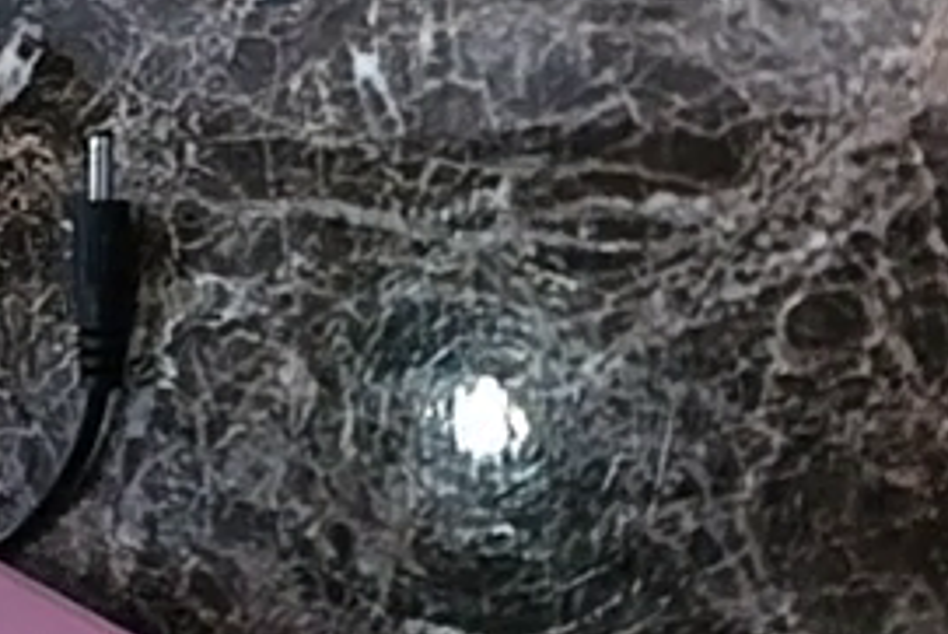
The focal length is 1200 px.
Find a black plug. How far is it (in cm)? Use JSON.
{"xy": [106, 271], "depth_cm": 15.9}
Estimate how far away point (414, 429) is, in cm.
13.6
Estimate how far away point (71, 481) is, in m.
0.17
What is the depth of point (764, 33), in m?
0.11
